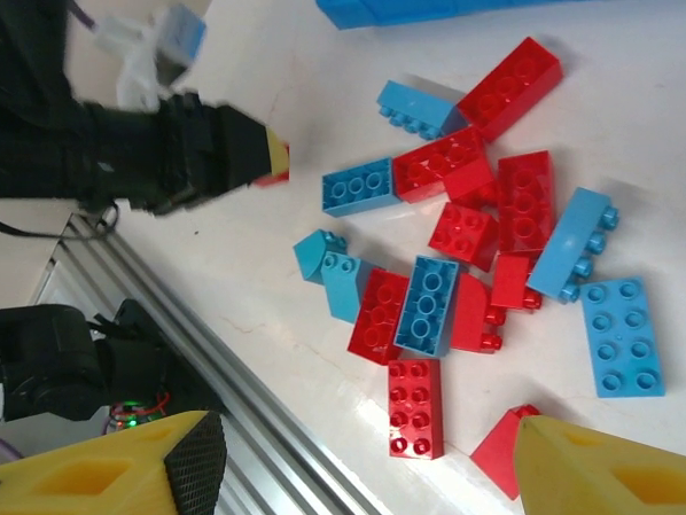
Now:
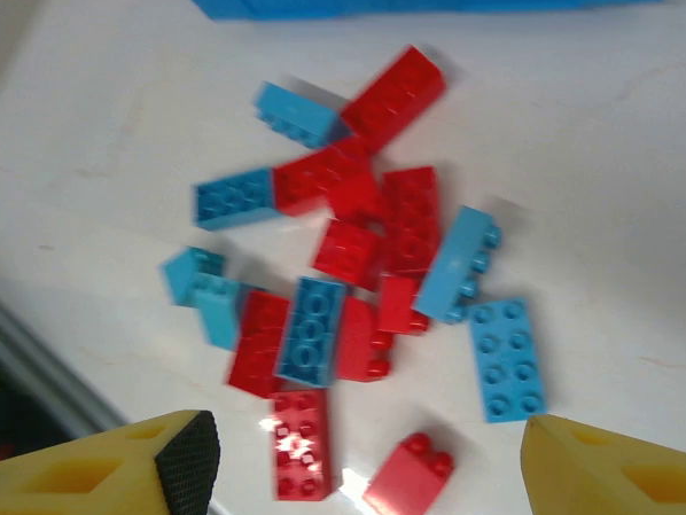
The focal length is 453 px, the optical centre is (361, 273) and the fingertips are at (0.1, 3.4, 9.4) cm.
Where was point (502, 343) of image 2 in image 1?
[617, 320]
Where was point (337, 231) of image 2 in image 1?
[453, 214]
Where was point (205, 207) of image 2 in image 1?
[331, 195]
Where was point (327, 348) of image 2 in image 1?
[441, 321]
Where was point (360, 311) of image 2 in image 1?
[474, 288]
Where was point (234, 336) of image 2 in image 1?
[356, 309]
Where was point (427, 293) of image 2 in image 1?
[540, 271]
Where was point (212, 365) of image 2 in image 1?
[336, 335]
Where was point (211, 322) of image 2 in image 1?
[335, 297]
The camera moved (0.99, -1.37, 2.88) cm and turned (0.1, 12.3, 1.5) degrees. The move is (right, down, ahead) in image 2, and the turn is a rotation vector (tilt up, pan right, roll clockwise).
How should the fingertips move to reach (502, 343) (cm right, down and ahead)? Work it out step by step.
Same point in image 1: (617, 320)
Lens distortion: small
With the camera's turn undone = (617, 320) rotated by (-0.1, -12.3, -1.5) degrees = (502, 312)
Disparity in y = 312 - 343 = -31 px
Pixels from centre = 312 - 273 = 39 px
Depth = (focal length * move down - pixels from centre * move ahead) / disparity = (453 * (-1.37) - 39 * 2.88) / (-31) = (-620.61 - 112.32) / (-31) = -732.93 / (-31) = 23.6 cm
Right of the camera = (x - centre x) * depth / focal length = (502 - 361) * 23.6 / 453 = 7.3 cm
Down from the camera = (y - centre y) * depth / focal length = (343 - 273) * 23.6 / 453 = 3.6 cm
Offset = (right, down, depth) - fingertips = (7.3, 3.6, 23.6) - (0.1, 3.4, 9.4) = (7.2, 0.2, 14.2) cm
Between the fingers? no
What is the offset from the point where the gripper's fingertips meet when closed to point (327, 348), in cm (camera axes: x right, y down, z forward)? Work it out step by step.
Same point in image 1: (441, 321)
Lens distortion: small
With the camera's turn undone = (441, 321) rotated by (-0.1, -12.3, -1.5) degrees = (344, 320)
Disparity in y = 320 - 348 = -28 px
Pixels from centre = 320 - 273 = 47 px
Depth = (focal length * move down - pixels from centre * move ahead) / disparity = (453 * (-1.37) - 47 * 2.88) / (-28) = (-620.61 - 135.36) / (-28) = -755.97 / (-28) = 27.0 cm
Right of the camera = (x - centre x) * depth / focal length = (327 - 361) * 27.0 / 453 = -2.0 cm
Down from the camera = (y - centre y) * depth / focal length = (348 - 273) * 27.0 / 453 = 4.5 cm
Offset = (right, down, depth) - fingertips = (-2.0, 4.5, 27.0) - (0.1, 3.4, 9.4) = (-2.1, 1.1, 17.6) cm
Between the fingers? no
